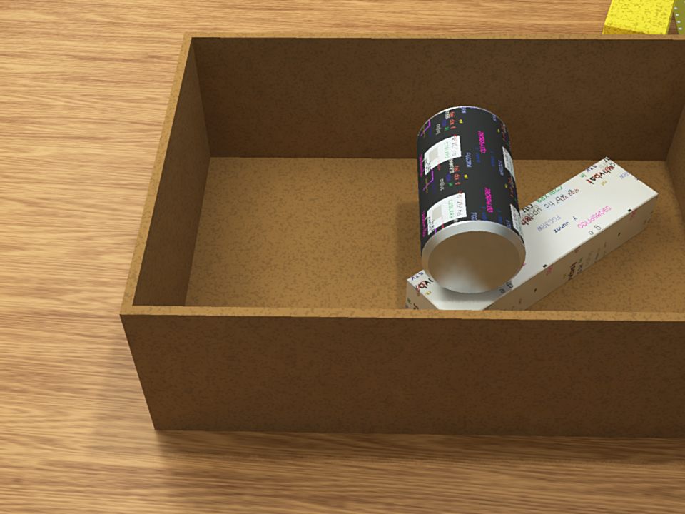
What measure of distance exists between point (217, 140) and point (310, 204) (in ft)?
0.31

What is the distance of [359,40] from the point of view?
680 millimetres

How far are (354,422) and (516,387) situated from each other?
0.10m

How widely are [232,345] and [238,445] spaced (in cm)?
9.4

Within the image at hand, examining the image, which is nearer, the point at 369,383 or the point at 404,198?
the point at 369,383

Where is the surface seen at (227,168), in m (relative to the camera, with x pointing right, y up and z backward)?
(-0.093, 0.072, -0.761)

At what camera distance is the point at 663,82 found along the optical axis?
0.70 meters

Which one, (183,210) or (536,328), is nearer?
(536,328)

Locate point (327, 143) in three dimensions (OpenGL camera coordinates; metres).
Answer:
(-0.012, 0.091, -0.755)

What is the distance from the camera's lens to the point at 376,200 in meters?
0.73

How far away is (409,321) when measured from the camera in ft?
1.68

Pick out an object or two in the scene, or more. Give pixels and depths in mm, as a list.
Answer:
- can [468,201]: 589 mm

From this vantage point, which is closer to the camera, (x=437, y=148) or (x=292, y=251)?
(x=437, y=148)

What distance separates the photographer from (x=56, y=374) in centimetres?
63.3

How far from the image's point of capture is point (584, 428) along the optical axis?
589 millimetres

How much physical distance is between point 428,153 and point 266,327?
0.629 ft

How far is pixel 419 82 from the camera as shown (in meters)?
0.71

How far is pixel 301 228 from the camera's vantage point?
2.348ft
